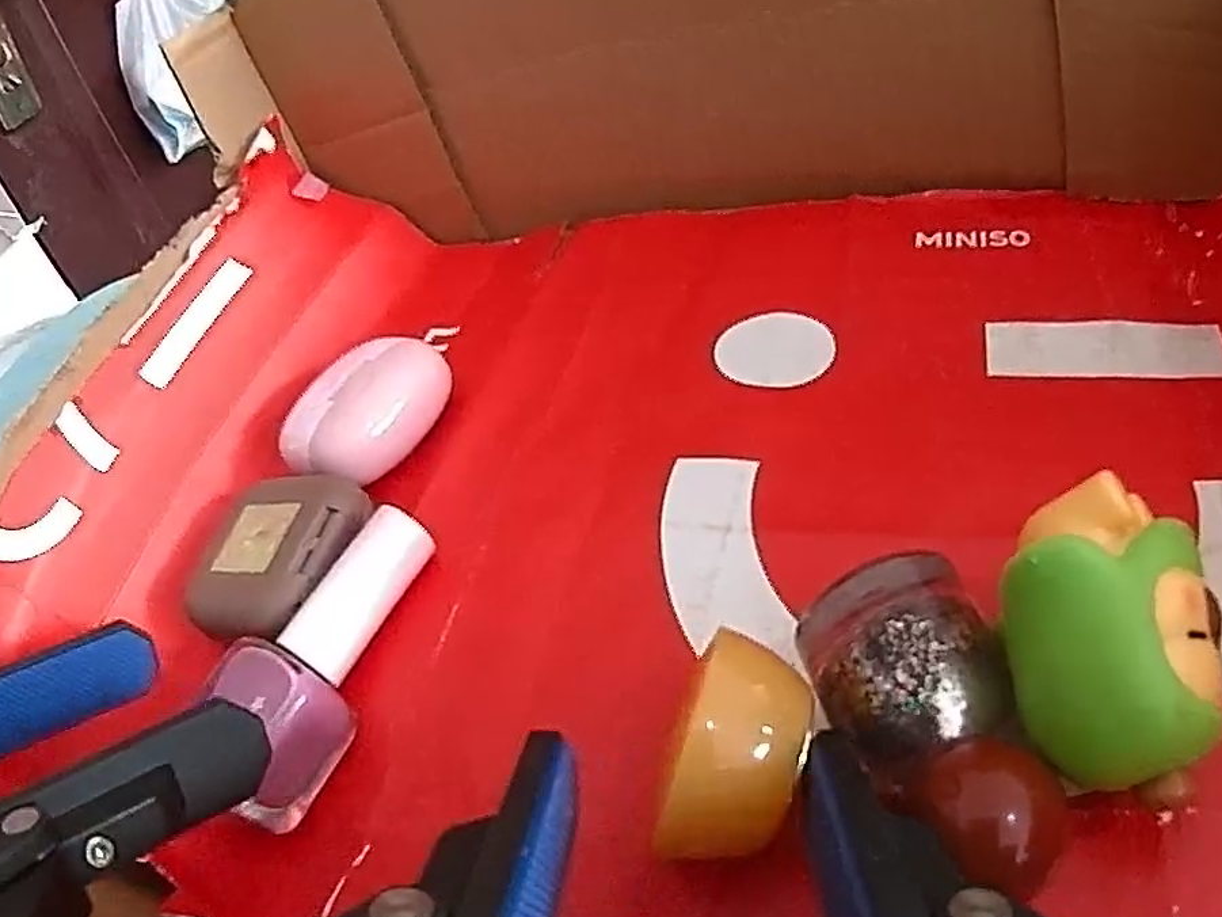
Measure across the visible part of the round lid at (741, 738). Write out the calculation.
Real size ≈ 3.2 cm
Edge pixels: (708, 861), (766, 648)
Size in pixels = √((766 - 708)² + (861 - 648)²) = 221 px
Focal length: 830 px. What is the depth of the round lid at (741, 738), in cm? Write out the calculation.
Depth = focal length · real size / size in pixels = 830 · 3.2 / 221 = 12.0 cm
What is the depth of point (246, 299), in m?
0.261
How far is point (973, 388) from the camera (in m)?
0.192
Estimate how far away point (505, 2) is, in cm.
22.1
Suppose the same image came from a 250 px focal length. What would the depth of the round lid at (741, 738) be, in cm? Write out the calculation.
Depth = focal length · real size / size in pixels = 250 · 3.2 / 221 = 3.6 cm
